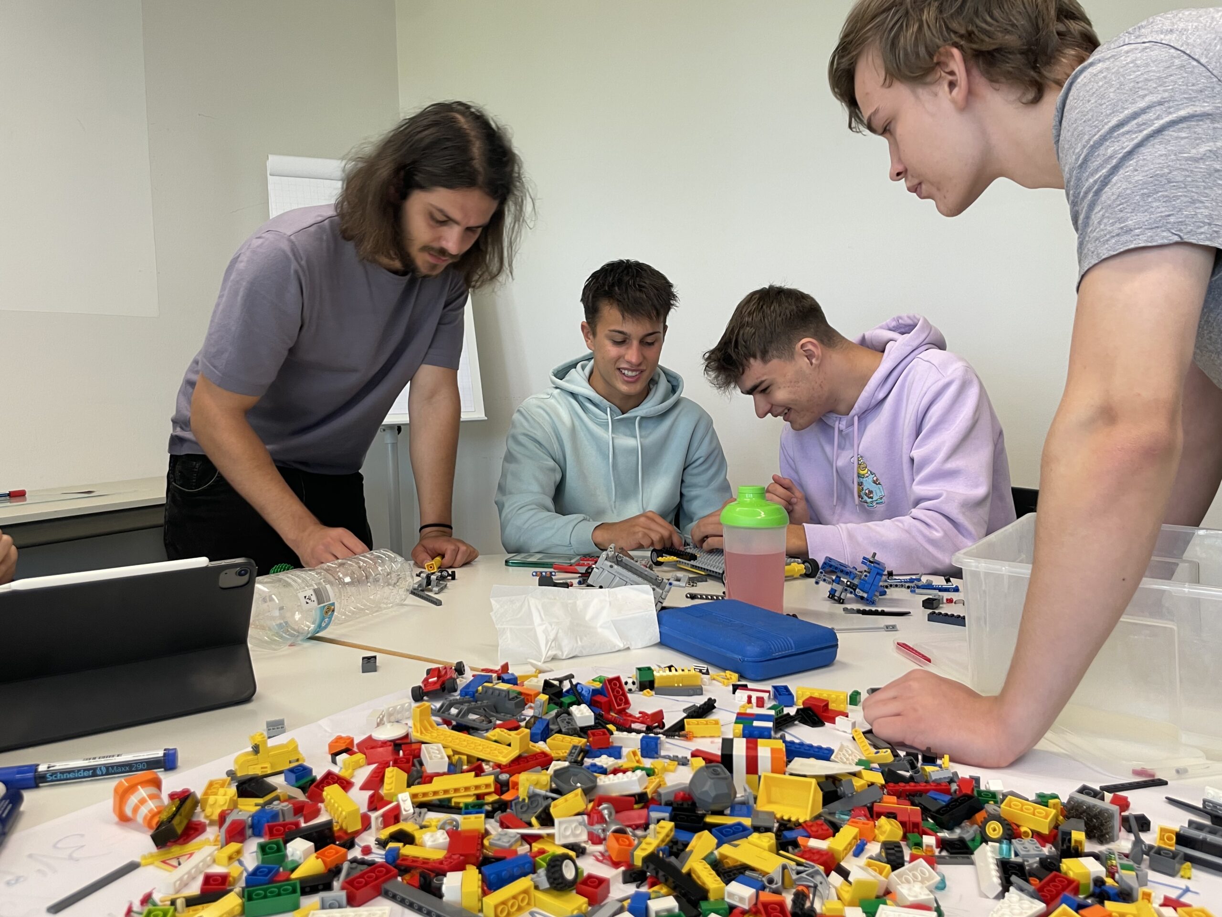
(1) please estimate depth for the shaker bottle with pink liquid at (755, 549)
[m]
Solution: 1.58
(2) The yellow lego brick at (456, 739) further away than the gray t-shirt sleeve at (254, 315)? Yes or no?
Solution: no
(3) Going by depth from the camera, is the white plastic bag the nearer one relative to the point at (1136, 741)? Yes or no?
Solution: no
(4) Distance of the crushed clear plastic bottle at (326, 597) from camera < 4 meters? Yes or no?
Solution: yes
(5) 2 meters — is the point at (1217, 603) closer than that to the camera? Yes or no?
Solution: yes
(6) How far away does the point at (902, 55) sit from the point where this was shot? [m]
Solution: 1.26
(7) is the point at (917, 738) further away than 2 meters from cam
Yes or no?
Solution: no
